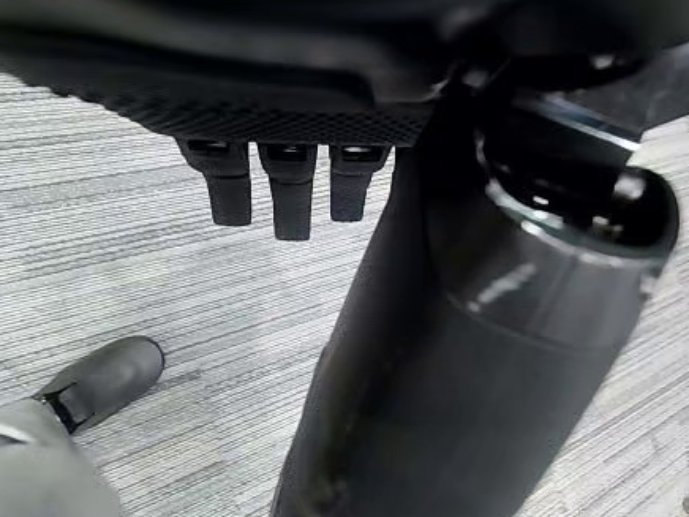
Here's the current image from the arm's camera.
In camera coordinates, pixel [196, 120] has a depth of 0.078 m.
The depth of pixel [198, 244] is 0.591 m.
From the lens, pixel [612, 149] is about 0.062 m away.
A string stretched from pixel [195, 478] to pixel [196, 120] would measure 0.588 m.
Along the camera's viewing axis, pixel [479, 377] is 0.065 m out.
